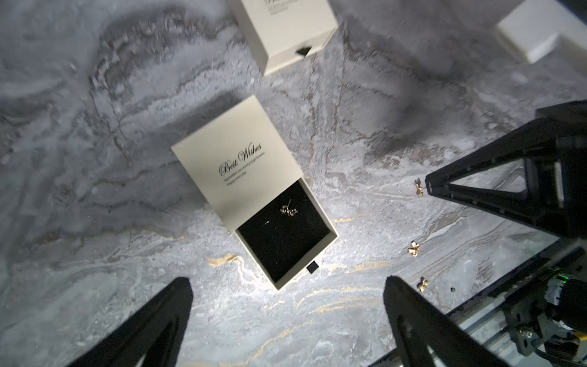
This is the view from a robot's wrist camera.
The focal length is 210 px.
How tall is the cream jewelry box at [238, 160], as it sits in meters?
0.037
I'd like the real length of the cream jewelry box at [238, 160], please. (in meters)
0.146
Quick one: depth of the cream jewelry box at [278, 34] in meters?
0.182
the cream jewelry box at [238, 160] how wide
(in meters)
0.077
